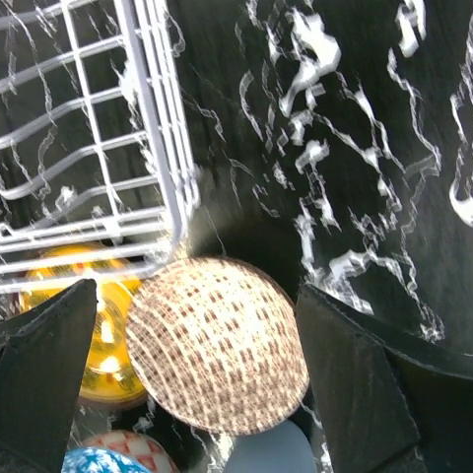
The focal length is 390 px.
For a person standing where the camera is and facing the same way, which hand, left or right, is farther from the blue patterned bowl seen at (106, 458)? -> right
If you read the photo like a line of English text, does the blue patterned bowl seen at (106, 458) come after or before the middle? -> before
